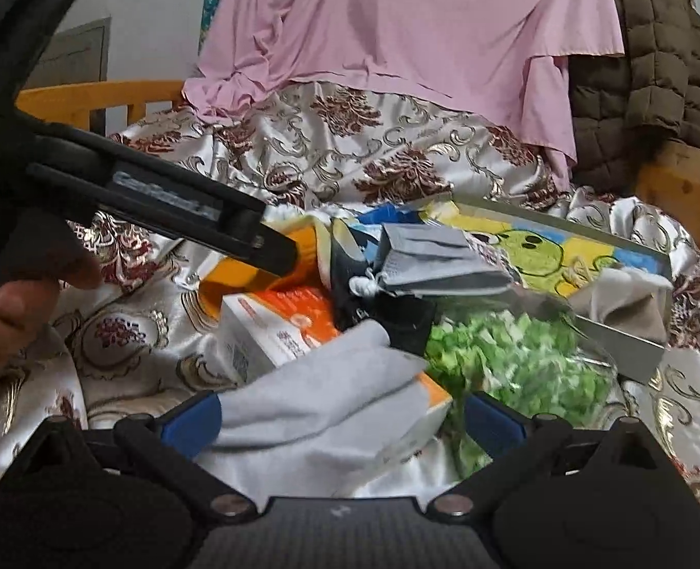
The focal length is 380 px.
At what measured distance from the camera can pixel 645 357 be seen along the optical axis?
221mm

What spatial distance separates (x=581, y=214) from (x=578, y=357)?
450 millimetres

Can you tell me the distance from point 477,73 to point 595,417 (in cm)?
108.3

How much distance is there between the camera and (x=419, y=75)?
97.2 centimetres

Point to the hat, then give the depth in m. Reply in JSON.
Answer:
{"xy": [310, 255], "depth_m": 0.247}

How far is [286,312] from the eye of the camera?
0.744 ft

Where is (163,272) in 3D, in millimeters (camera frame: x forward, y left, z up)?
(312, 166, 12)

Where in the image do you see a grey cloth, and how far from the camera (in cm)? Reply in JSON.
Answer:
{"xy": [333, 408], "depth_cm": 15.5}

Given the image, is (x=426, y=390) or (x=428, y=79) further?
(x=428, y=79)

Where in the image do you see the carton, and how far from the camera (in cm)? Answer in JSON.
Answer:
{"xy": [276, 325], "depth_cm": 21.3}

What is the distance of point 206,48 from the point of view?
103.4cm

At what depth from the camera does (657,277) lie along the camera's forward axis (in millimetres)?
246

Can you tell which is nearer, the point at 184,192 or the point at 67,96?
the point at 184,192

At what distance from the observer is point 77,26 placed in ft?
3.546

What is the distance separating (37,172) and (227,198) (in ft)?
0.225

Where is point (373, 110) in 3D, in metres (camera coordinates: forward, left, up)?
(0.765, -0.053, 0.378)

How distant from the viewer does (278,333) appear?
0.679 ft

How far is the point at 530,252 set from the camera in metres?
0.450

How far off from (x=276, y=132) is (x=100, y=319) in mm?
544

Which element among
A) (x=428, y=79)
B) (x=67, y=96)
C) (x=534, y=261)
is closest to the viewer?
(x=534, y=261)
